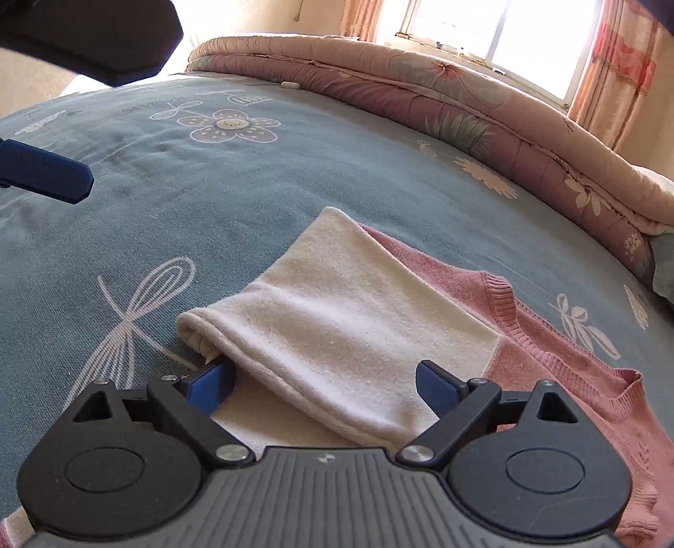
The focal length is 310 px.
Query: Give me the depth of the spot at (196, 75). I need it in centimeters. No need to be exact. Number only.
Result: 84
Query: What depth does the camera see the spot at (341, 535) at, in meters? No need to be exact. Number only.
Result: 0.04
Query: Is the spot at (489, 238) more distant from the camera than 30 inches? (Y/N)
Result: N
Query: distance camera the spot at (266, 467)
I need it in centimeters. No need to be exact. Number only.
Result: 5
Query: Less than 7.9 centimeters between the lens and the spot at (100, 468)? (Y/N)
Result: Y
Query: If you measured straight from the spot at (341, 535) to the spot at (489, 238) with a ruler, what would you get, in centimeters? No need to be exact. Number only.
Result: 37
